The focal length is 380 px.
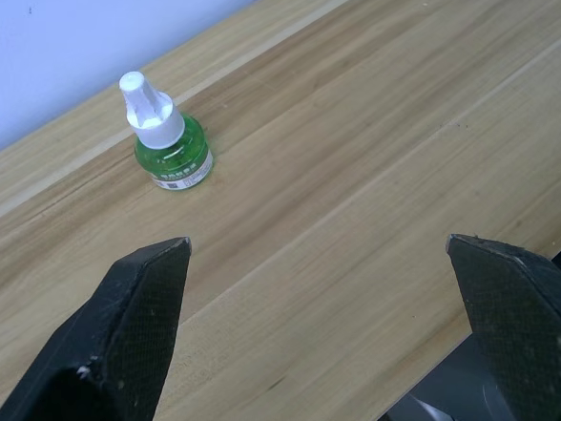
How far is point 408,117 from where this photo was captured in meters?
0.25

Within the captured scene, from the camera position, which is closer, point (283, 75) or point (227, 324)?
point (227, 324)

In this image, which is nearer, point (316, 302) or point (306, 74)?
point (316, 302)

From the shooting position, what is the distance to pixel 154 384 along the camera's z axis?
0.07 metres

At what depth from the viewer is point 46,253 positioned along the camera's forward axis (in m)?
0.24

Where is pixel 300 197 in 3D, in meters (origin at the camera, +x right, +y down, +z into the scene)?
(0.012, -0.008, 0.235)

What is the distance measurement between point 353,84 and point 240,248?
5.68 inches

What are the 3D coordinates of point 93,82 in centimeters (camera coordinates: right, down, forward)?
(-13.9, -9.5, 28.1)

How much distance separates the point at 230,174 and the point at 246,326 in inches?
3.90

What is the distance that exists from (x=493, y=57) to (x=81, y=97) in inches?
11.90

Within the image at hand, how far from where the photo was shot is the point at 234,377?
0.635 ft

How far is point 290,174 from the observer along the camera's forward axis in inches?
9.58

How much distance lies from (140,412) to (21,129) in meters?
0.27

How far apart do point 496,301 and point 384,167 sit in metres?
0.17

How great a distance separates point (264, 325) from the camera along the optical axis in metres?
0.20

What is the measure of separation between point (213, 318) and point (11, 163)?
0.20 metres

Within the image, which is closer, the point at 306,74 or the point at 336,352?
the point at 336,352

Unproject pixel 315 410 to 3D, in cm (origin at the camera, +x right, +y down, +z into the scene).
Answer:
(1.7, 9.8, 18.3)

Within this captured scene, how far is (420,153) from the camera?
0.24 metres

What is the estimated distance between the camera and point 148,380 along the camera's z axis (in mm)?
69

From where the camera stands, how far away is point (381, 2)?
1.001 feet
